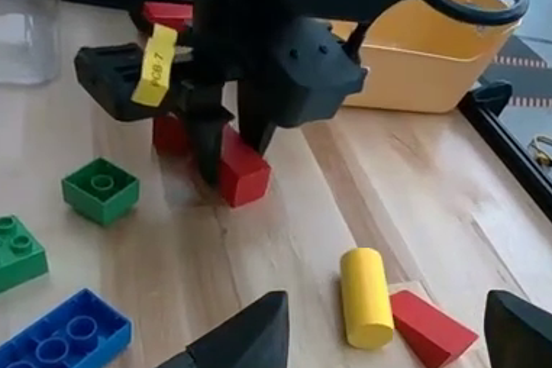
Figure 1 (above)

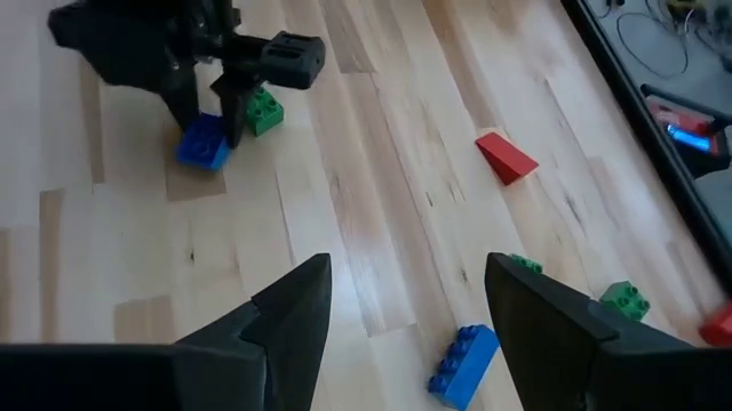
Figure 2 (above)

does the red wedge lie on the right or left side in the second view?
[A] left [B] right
B
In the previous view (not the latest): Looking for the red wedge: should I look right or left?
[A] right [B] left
A
